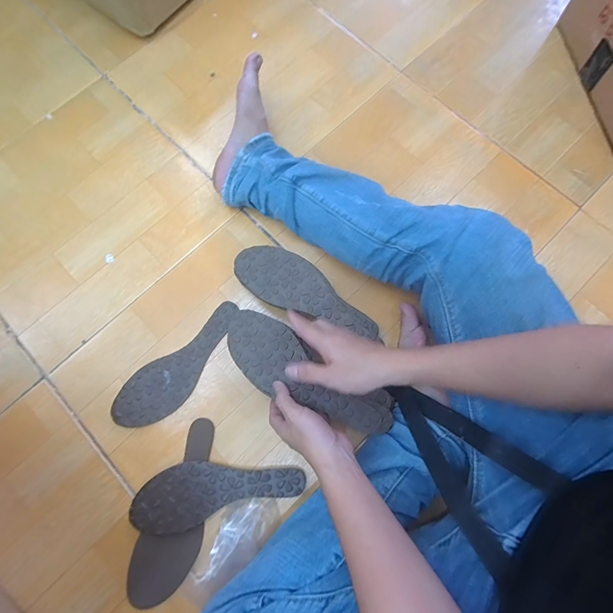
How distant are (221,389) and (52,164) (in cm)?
51.4

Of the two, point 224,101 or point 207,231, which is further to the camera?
point 224,101

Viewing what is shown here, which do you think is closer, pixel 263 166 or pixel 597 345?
pixel 597 345

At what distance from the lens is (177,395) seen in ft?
1.721

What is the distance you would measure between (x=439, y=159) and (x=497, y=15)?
0.346m

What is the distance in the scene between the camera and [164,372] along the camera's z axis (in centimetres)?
53.2

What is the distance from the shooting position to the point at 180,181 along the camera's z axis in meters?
0.615

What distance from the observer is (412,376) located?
14.29 inches

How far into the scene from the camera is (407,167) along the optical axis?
61.0cm

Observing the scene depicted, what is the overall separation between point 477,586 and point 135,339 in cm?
52.3

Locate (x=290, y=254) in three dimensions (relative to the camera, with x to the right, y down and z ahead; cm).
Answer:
(-2.3, -7.7, 52.2)

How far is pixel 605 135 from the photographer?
23.72 inches

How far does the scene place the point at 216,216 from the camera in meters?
0.592

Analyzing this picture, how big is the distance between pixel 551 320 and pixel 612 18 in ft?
1.806

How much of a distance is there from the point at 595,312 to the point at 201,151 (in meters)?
0.704

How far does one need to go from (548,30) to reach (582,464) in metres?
0.783

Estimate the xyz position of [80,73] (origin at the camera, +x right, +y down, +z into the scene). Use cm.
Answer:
(-43.8, -45.1, 67.8)

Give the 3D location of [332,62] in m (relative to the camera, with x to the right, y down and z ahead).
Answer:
(0.050, -0.470, 0.673)

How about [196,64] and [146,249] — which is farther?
[196,64]

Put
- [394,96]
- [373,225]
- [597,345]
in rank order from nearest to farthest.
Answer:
[597,345] → [373,225] → [394,96]

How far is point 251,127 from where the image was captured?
0.554m

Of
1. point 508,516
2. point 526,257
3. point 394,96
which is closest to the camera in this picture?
point 508,516

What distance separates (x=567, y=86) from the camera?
635 mm
